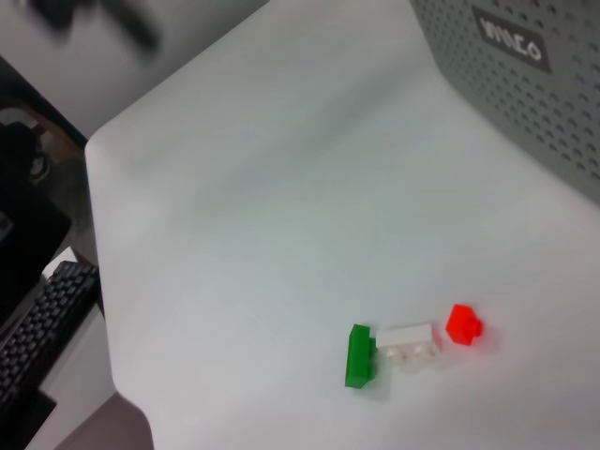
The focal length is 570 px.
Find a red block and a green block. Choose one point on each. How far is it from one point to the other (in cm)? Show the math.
Red block: at (463, 327), depth ≈ 29.2 cm
Green block: at (361, 346), depth ≈ 31.4 cm
Gap across the image ≈ 5.2 cm
Depth gap = 31.4 − 29.2 = 2.2 cm
Distance = √(gap across the image² + depth gap²) = √(5.2² + 2.2²) = 5.6 cm
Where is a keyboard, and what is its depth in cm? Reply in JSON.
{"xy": [32, 347], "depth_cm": 80.1}
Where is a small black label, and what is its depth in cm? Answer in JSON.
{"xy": [507, 37], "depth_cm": 26.7}
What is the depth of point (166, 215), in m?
0.511
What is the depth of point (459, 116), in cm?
40.1
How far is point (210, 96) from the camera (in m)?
0.603
